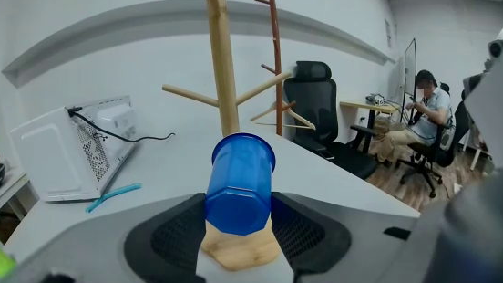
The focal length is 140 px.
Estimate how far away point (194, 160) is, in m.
0.456
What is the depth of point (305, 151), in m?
0.439
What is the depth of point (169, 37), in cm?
70.0
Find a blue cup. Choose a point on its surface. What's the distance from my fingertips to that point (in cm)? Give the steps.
Where the fingertips would meet: pixel (247, 189), depth ≈ 11.0 cm
Blue cup: pixel (242, 159), depth ≈ 10.5 cm
Forward = object depth − fingertip depth = 10.5 − 11.0 = -0.5 cm
Right of the fingertips ≈ -0.4 cm
Down from the fingertips ≈ -2.8 cm
Total distance = √(forward² + right² + down²) = √((-0.5)² + (-0.4)² + (-2.8)²) = 2.9 cm
